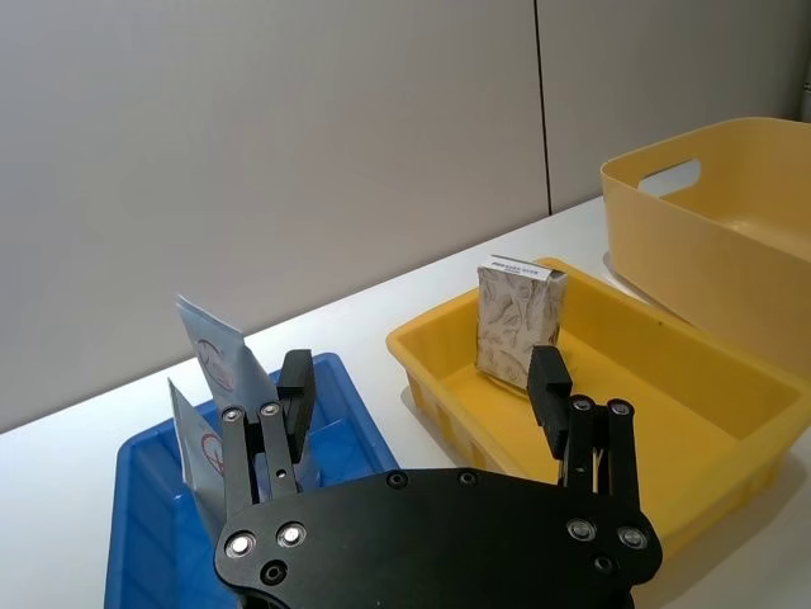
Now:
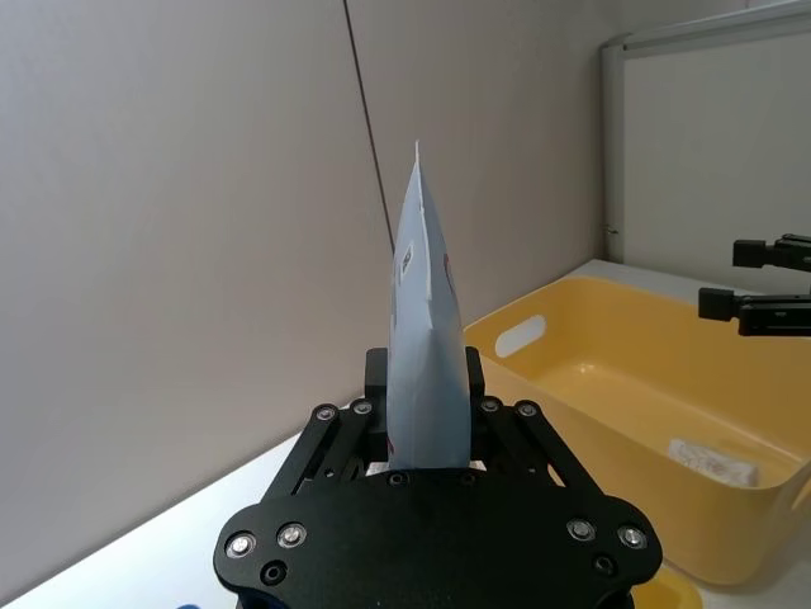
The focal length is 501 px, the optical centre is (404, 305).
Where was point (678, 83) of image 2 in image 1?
out of view
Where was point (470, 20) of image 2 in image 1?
out of view
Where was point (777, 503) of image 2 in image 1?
out of view
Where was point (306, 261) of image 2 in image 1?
[449, 89]
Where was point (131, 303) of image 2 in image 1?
[291, 111]
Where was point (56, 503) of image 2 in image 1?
[233, 282]
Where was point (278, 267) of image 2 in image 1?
[421, 91]
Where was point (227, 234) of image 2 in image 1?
[376, 51]
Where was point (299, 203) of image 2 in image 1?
[447, 24]
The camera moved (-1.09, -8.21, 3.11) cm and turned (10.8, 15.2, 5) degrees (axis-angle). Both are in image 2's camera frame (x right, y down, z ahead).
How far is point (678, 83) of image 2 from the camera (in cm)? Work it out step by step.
In image 1: out of view, so can't triangulate
Depth by eye ≈ 69.9 cm
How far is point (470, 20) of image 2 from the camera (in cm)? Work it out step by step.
In image 1: out of view, so can't triangulate
Depth by eye ≈ 59.8 cm
